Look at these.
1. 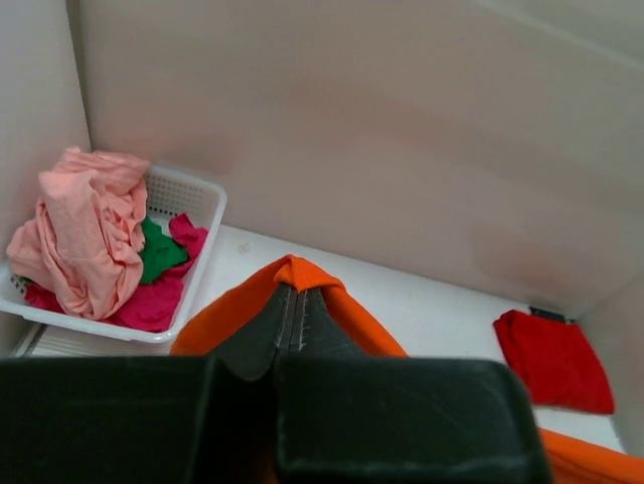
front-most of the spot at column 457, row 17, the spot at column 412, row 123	The spot at column 457, row 17.
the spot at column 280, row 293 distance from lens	12.9 centimetres.
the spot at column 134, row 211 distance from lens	69.0 centimetres.
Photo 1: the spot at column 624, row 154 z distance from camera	67.3 centimetres.
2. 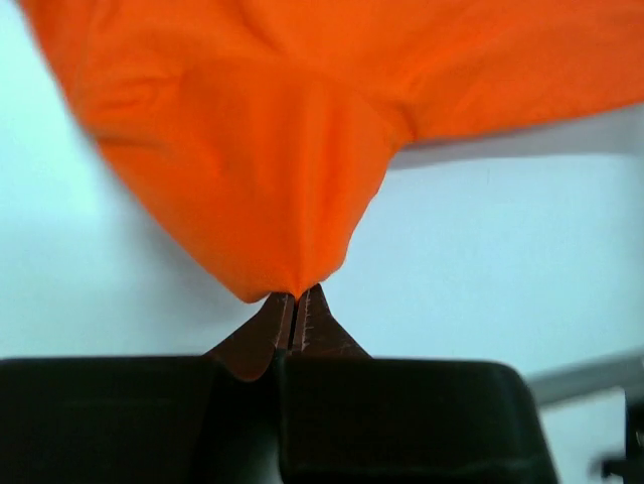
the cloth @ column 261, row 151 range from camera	22.2 centimetres.
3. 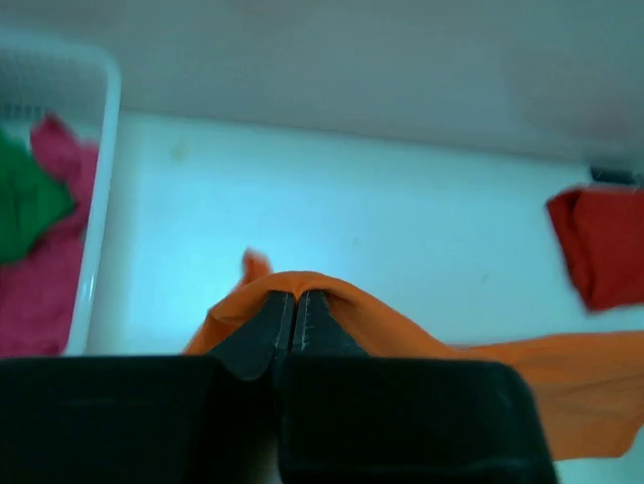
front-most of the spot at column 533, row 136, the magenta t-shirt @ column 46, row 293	The magenta t-shirt @ column 46, row 293.
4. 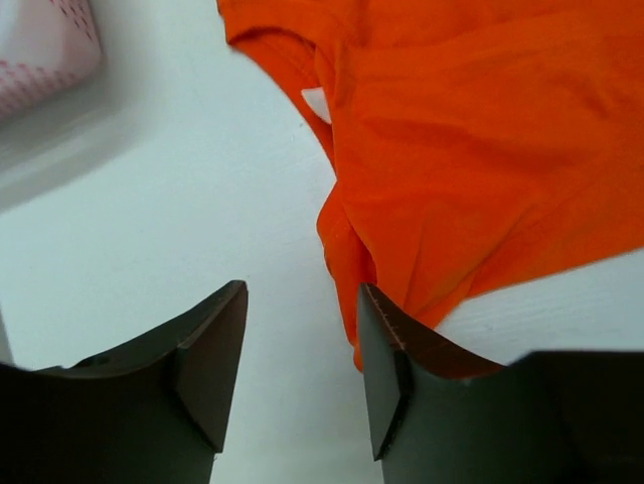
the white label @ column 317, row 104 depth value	26.3 centimetres.
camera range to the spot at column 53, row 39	25.4 centimetres.
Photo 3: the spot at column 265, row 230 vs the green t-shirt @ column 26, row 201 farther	The spot at column 265, row 230.
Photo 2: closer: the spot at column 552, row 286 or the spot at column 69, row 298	The spot at column 69, row 298.
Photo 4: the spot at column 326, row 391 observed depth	26.8 centimetres.
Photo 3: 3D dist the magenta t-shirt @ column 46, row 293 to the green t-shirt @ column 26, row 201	9.3 centimetres.
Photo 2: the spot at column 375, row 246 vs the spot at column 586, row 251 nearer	The spot at column 375, row 246.
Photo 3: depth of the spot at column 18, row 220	38.3 centimetres.
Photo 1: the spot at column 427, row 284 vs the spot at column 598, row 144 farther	The spot at column 427, row 284.
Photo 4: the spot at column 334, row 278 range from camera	25.9 centimetres.
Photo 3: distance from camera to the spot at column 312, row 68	48.6 centimetres.
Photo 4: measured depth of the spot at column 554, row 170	22.7 centimetres.
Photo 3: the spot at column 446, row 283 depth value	56.0 centimetres.
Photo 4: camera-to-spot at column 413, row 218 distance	24.5 centimetres.
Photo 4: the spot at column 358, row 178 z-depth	25.4 centimetres.
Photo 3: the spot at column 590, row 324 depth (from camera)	60.3 centimetres.
